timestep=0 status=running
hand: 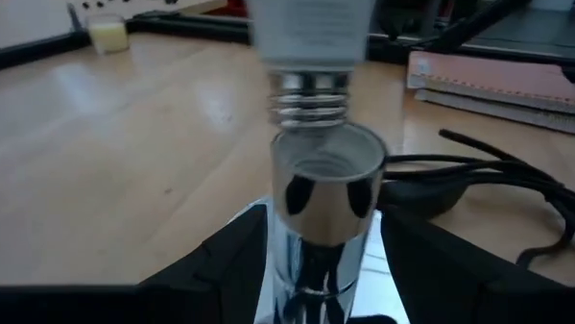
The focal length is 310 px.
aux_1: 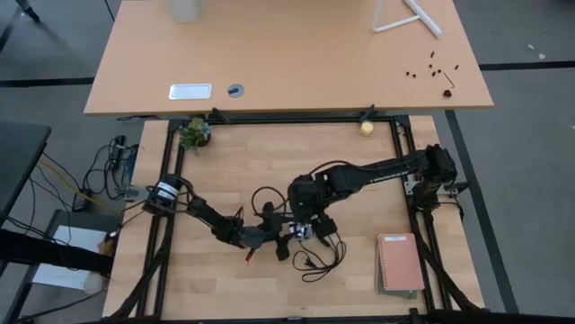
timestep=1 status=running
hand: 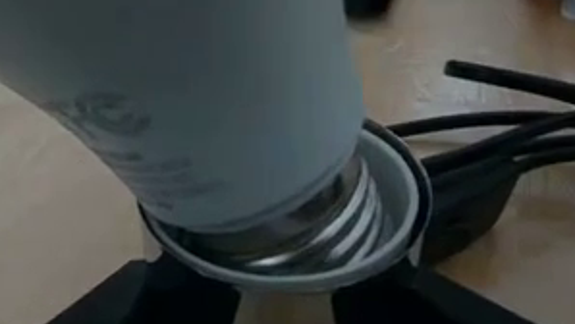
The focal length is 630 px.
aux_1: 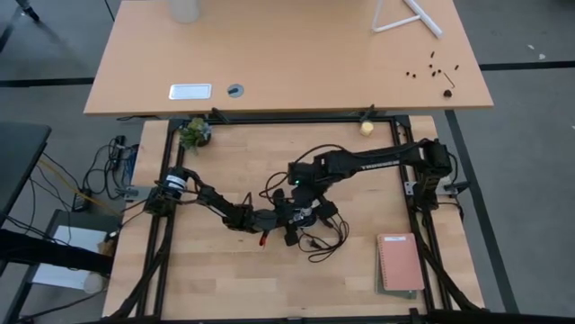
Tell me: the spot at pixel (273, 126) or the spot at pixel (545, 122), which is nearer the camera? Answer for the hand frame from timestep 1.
spot at pixel (273, 126)

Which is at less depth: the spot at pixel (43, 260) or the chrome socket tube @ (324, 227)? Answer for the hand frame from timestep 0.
chrome socket tube @ (324, 227)

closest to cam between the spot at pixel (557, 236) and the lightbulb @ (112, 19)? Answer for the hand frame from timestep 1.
lightbulb @ (112, 19)

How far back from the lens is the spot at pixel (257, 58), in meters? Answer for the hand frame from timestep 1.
0.061

